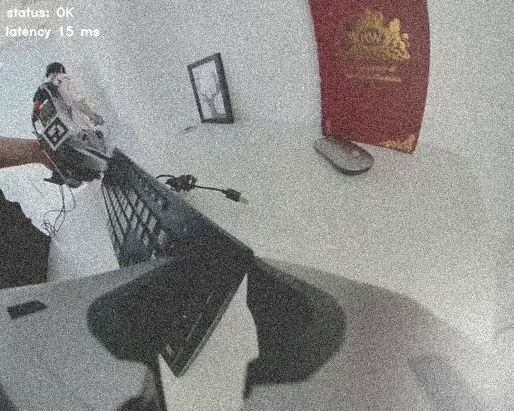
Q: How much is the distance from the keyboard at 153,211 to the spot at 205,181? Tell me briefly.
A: Estimated: 166 mm.
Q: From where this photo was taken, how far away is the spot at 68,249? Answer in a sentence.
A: It's about 193 mm away.
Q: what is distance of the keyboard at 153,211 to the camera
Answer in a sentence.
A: I'd estimate 117 mm.
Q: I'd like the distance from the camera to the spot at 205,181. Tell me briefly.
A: Roughly 276 mm.
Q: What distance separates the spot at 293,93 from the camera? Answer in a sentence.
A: It's 326 mm away.
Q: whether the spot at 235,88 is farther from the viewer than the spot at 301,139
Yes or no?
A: yes
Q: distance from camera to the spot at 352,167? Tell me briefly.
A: Looks like 217 mm.
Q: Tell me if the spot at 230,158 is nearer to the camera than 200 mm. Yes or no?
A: no
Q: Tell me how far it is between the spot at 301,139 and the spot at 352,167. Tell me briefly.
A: Straight line: 137 mm.
